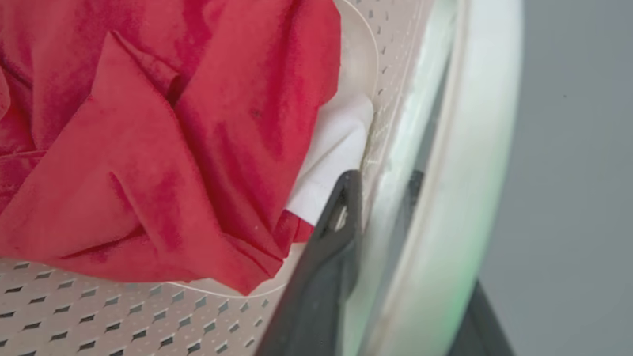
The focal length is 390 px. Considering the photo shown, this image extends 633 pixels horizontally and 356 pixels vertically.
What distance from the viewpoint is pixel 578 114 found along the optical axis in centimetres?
37.8

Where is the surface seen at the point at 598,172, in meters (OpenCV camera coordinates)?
(0.291, -0.005, 0.365)

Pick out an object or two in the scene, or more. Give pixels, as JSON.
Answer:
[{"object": "white cloth", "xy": [334, 150]}, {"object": "red garment", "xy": [108, 85]}]

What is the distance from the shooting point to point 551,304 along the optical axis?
1.185 ft

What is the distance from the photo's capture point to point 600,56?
0.413m

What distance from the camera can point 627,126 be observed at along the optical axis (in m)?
0.369

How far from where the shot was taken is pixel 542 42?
0.426 meters

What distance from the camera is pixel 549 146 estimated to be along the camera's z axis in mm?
369

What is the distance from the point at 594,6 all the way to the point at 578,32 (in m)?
0.044

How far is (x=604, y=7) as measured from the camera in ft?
1.398

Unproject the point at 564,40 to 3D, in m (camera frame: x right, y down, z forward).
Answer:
(0.299, -0.167, 0.424)

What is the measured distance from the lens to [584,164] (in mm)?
365
